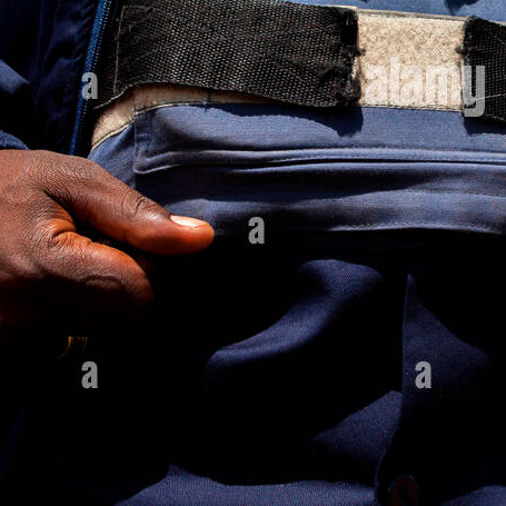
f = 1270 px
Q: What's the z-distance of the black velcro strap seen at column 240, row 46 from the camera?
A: 72.7 cm
